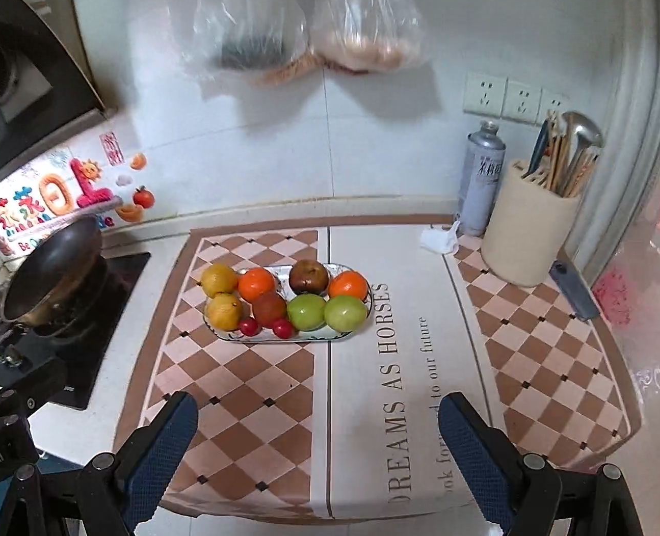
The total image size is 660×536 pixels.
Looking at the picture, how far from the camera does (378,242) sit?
0.63 m

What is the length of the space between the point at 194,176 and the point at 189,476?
0.58 m

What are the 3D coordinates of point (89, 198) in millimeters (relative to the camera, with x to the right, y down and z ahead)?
(-609, -202, 621)

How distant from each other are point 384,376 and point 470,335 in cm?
16.2

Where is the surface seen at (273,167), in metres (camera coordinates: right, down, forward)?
(-0.114, -0.211, 0.625)

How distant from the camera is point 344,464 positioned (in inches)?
13.09

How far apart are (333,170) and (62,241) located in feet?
2.19

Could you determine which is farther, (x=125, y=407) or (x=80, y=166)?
(x=80, y=166)

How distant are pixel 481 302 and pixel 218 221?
0.58m

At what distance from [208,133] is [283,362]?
0.46m

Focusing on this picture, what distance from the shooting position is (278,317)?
0.46m

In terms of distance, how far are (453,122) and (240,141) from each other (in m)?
0.42

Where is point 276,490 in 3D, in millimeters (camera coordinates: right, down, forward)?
(-64, 270, 309)

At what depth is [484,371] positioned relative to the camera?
413 mm

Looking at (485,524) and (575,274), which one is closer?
(575,274)

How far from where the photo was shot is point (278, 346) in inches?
18.45

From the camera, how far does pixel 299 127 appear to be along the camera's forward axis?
1.855ft

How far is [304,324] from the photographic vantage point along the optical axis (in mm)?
447

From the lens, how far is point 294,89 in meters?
0.51

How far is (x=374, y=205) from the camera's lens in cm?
68.4

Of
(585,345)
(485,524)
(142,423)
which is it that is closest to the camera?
(142,423)

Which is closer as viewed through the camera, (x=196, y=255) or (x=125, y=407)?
(x=125, y=407)

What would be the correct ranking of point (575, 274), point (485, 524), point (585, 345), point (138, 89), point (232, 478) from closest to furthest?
1. point (232, 478)
2. point (585, 345)
3. point (138, 89)
4. point (575, 274)
5. point (485, 524)
